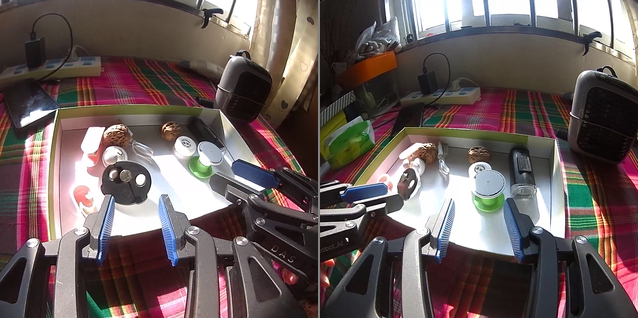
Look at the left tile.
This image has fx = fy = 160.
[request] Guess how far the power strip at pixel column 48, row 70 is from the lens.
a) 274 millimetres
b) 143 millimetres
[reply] a
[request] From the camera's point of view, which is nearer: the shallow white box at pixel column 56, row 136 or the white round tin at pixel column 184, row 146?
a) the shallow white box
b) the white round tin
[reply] a
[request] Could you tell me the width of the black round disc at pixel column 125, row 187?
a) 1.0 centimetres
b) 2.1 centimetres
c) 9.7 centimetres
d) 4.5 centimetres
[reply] d
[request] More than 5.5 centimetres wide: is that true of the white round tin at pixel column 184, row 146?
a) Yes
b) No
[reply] b
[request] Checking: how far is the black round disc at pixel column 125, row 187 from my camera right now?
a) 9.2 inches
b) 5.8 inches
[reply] b
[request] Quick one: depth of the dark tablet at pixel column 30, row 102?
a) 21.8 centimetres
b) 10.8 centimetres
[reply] a
